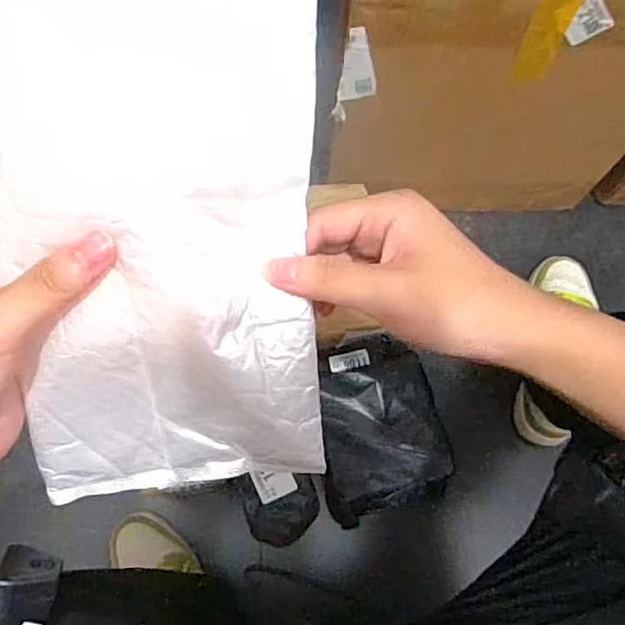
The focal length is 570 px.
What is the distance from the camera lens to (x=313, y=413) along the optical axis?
0.311 meters

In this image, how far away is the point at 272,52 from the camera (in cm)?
23.8

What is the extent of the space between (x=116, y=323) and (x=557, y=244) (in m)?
0.936

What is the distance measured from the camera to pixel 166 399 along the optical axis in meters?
0.296

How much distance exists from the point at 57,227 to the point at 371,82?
0.551 m

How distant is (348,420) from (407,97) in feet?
1.417

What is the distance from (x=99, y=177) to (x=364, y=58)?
51.1cm

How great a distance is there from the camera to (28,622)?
263 mm

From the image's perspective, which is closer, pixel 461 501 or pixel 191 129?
pixel 191 129

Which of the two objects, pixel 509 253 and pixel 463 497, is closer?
pixel 463 497

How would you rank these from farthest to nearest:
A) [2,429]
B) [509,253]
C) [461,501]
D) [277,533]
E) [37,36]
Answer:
[509,253] > [461,501] > [277,533] > [2,429] > [37,36]

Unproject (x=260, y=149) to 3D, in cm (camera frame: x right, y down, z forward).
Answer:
(-2.5, -7.1, 25.1)

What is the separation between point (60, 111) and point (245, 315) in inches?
4.64

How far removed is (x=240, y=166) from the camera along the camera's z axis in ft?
0.818

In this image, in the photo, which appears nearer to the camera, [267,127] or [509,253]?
[267,127]

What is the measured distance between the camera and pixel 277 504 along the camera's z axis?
1.955 ft

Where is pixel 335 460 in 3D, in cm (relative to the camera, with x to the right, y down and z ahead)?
(2.6, 20.5, 77.3)

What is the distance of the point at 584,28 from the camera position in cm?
63.9

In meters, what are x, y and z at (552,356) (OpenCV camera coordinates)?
(0.108, 0.021, 0.268)

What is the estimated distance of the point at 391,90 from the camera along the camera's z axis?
748mm

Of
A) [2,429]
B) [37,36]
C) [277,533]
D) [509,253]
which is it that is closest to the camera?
[37,36]

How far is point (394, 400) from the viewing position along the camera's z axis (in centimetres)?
79.1

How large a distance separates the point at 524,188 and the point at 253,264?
31.03 inches
